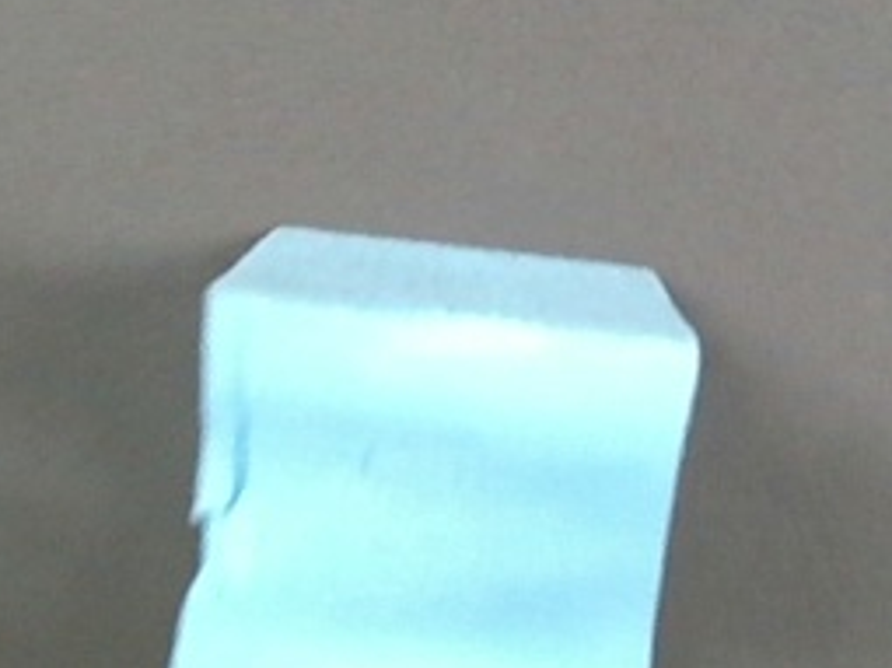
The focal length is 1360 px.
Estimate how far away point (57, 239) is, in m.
0.201
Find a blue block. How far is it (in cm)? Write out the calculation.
Position in the image: (446, 428)
Endpoints: (197, 504), (662, 558)
Size in the image = √((662 − 197)² + (558 − 504)²) = 468 px
Physical size ≈ 5.4 cm
Distance = focal length × physical size ÷ size in the image = 1360 × 5.4 ÷ 468 = 15.7 cm
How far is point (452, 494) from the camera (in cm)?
15.5
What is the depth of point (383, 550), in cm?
15.6
